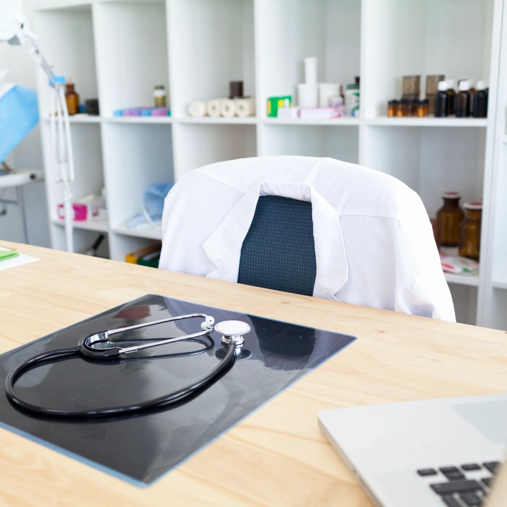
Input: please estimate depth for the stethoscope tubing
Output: About 3.9 ft
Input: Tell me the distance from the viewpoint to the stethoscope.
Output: About 4.3 ft
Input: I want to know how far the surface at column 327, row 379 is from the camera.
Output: About 4.1 ft
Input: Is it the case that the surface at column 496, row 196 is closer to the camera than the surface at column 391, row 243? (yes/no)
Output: No
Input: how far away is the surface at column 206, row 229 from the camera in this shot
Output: About 5.7 ft
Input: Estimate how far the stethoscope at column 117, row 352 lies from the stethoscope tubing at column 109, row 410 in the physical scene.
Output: About 0.4 ft
